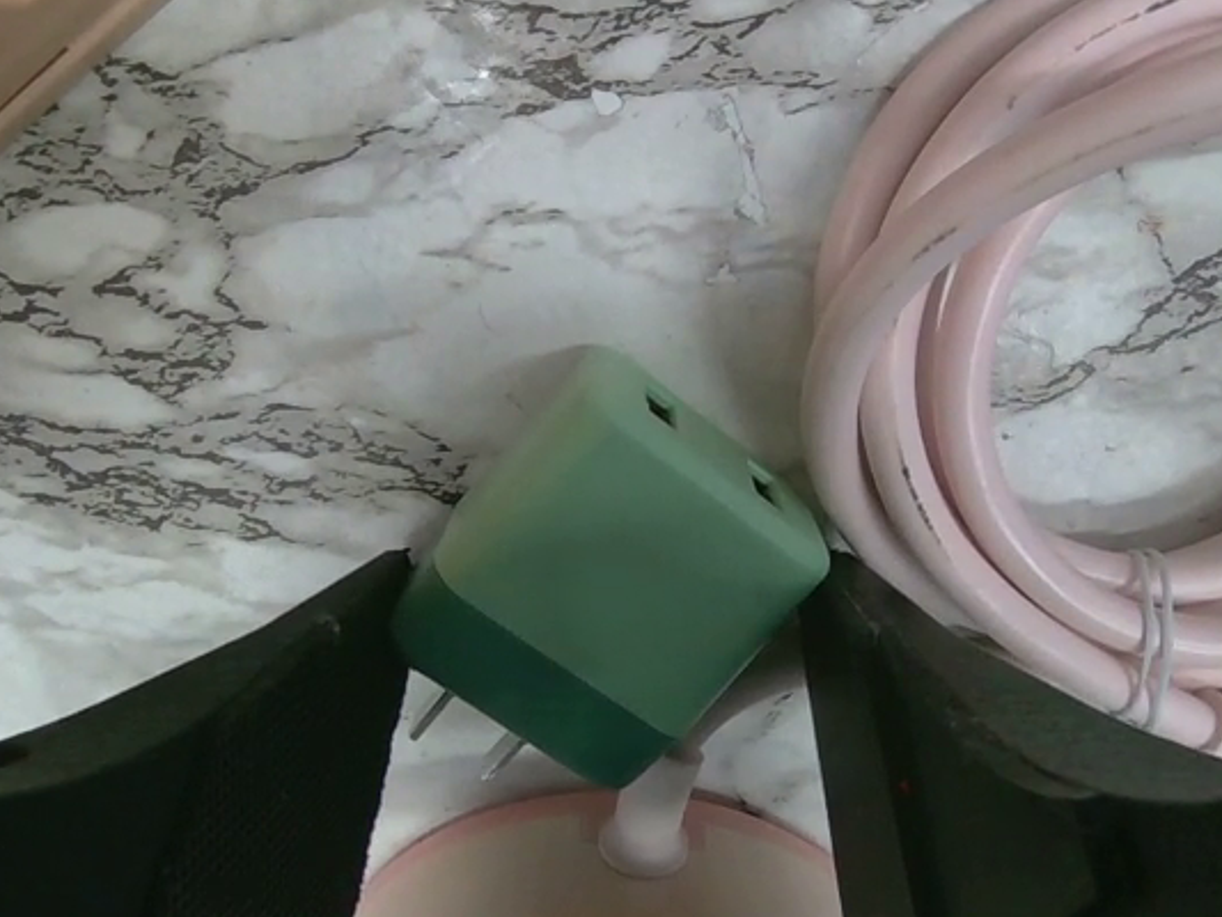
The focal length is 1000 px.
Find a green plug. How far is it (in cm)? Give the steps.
Location: (615, 562)
Edge pixels: (483, 478), (728, 685)
Span in the image = √((728 - 483)² + (685 - 478)²) = 321 px
True span ≈ 4.0 cm
Depth = focal length × true span / span in the image = 1000 × 4.0 / 321 = 12.5 cm
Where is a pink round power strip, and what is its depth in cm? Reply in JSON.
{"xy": [592, 895], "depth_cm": 14.5}
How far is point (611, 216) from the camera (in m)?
0.13
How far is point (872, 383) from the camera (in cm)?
12.1
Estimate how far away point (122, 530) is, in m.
0.15
